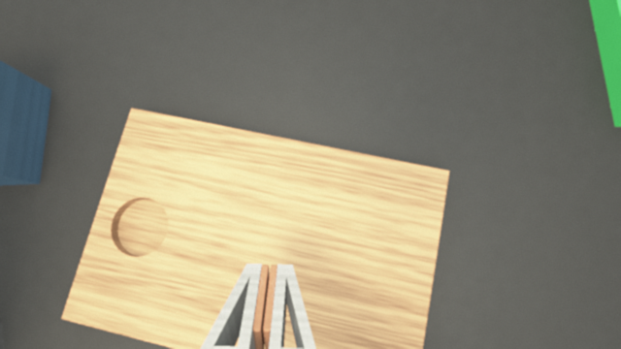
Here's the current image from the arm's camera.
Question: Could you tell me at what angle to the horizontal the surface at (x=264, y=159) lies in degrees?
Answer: Roughly 0°

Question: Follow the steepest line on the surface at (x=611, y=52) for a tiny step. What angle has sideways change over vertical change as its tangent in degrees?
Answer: Roughly 0°

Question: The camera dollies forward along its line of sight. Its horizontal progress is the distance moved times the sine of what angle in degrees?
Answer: Roughly 12°

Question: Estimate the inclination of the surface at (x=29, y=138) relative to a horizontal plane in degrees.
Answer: Roughly 90°

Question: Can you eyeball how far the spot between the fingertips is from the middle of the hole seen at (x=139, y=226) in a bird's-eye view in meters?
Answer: Roughly 0.06 m

